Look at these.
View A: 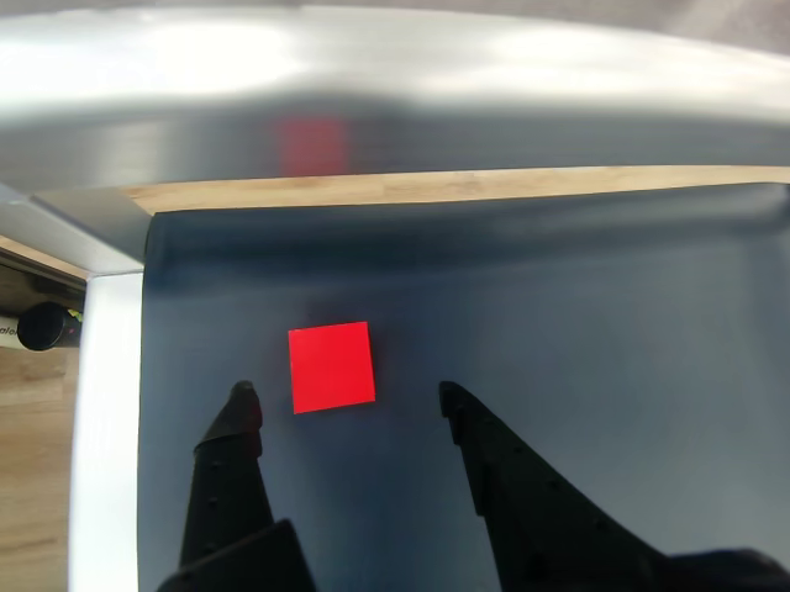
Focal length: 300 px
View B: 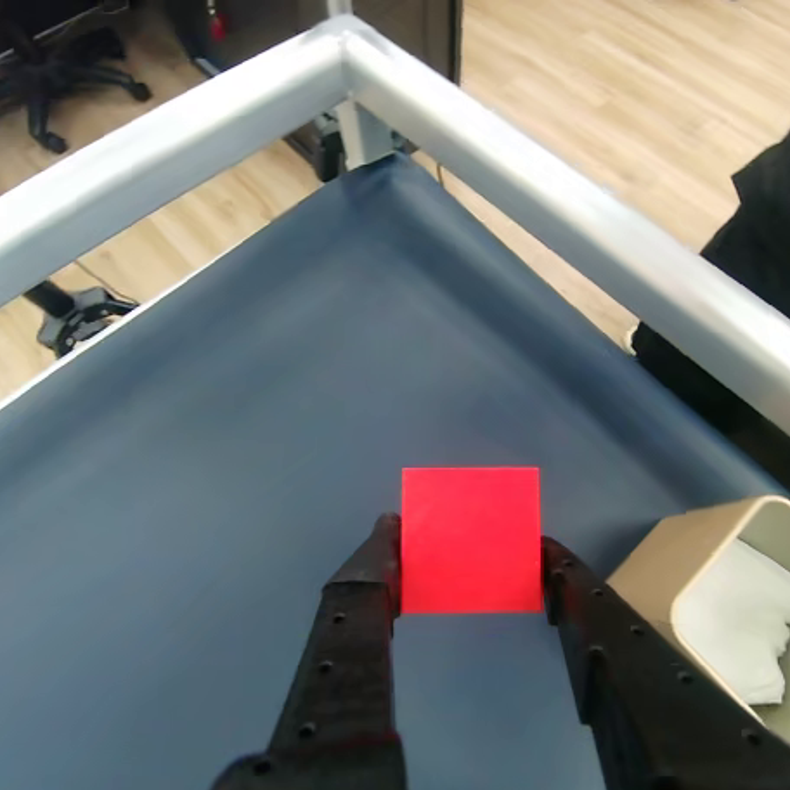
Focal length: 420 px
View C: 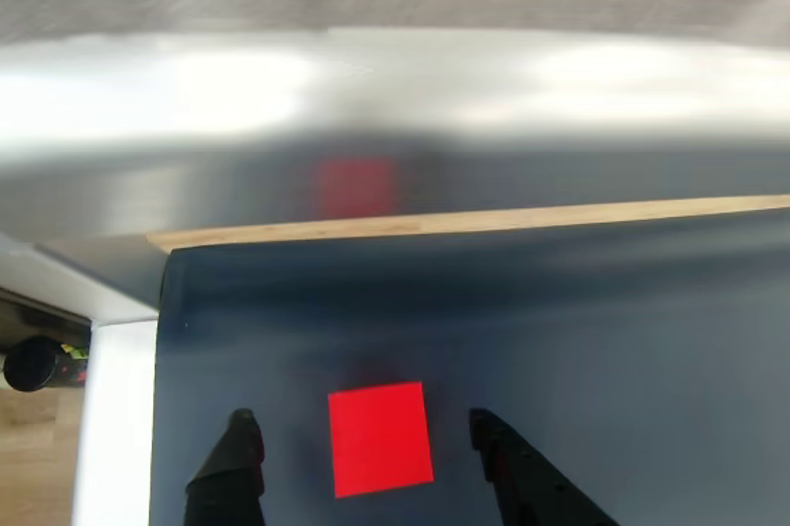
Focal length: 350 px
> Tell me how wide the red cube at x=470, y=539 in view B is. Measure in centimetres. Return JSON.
{"estimate_cm": 3.9}
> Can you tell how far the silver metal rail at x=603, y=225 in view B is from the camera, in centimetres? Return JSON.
{"estimate_cm": 20.9}
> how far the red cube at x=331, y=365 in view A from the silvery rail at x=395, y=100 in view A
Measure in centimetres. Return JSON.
{"estimate_cm": 8.6}
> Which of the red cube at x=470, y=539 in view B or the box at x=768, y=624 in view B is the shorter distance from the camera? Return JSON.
{"estimate": "red cube"}
